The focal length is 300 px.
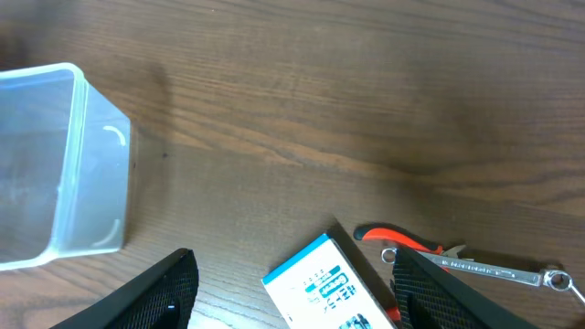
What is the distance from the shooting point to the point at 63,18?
0.438 meters

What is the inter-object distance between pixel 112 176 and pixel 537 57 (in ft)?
1.618

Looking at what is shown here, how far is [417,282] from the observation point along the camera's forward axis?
79 millimetres

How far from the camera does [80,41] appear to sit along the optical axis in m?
0.420

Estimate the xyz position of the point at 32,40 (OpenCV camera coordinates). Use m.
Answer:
(-0.378, -0.180, 0.431)

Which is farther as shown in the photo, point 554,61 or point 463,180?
point 554,61

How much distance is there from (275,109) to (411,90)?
159 mm

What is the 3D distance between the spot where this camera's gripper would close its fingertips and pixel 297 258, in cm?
18.3

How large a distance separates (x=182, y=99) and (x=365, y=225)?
10.42 inches

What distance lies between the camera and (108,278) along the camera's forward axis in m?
0.313

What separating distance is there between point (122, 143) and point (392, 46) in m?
0.342

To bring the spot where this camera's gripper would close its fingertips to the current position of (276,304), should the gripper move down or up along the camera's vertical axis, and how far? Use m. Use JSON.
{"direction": "down", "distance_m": 0.092}

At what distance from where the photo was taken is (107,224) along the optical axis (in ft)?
0.986

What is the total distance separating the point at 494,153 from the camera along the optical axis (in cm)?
30.8

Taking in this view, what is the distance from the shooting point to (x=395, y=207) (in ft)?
0.993

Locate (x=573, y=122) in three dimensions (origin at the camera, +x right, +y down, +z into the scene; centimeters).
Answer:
(29.8, -4.2, 30.8)

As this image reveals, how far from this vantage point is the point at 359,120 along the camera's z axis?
336 millimetres

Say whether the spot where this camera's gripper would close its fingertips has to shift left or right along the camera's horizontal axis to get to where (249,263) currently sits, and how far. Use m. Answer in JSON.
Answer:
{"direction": "left", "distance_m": 0.041}

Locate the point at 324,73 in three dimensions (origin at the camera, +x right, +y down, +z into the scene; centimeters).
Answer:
(4.1, -10.9, 36.0)

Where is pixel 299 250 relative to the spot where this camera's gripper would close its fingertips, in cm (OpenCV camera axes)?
(1.0, 5.4, 20.6)

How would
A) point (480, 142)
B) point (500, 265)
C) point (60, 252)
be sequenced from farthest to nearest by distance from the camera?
point (480, 142) > point (500, 265) > point (60, 252)

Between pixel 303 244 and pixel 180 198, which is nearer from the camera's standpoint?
pixel 303 244

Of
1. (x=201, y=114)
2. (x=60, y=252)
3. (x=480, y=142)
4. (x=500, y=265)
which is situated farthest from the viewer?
(x=201, y=114)

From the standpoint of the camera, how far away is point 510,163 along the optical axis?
0.303 m

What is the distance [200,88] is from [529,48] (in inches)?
15.46

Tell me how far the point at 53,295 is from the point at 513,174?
0.498m

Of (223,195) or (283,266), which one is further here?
(223,195)
